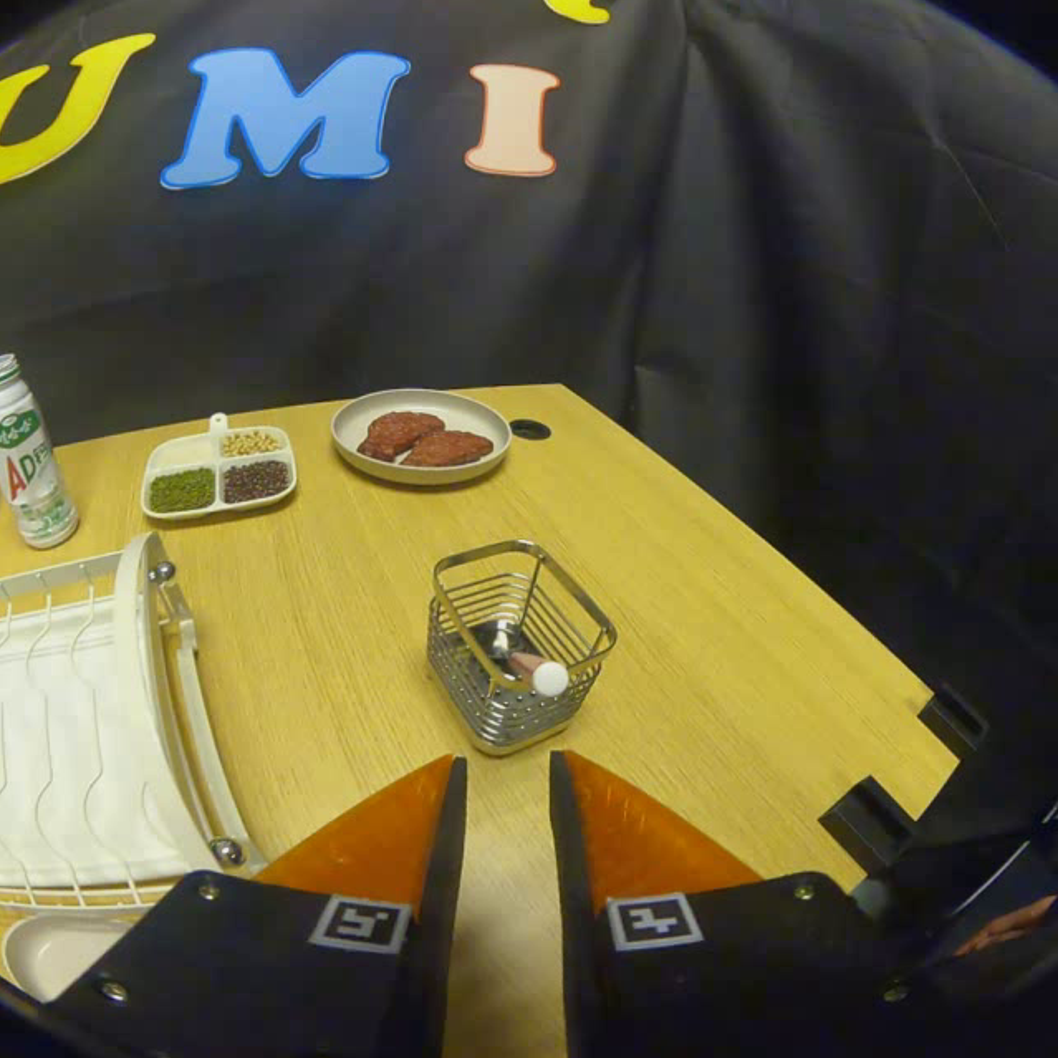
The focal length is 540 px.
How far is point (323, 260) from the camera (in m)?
0.649
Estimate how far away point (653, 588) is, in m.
0.437
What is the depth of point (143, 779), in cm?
22.6
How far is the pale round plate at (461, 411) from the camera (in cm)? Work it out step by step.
True size: about 19.7 cm
Opposite edges: (333, 437), (512, 437)
Size in the image = 512 - 333 = 179 px
Depth = focal length * true size / size in the image = 540 * 19.7 / 179 = 59.4 cm
